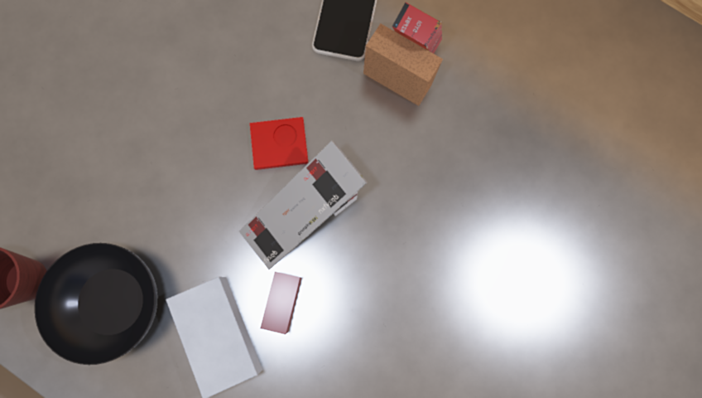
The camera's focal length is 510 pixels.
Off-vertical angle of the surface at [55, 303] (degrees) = 41
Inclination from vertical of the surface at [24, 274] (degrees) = 8
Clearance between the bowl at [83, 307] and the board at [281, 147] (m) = 0.184
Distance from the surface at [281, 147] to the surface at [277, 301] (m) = 0.208
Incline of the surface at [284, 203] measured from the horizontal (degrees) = 29
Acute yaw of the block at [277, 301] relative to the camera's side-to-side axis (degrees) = 77
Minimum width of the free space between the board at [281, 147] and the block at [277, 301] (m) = 0.142
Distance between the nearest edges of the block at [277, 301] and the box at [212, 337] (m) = 0.021
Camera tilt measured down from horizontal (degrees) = 80
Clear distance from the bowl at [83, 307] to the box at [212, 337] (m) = 0.012
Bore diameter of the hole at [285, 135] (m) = 0.033
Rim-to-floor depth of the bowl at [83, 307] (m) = 0.042
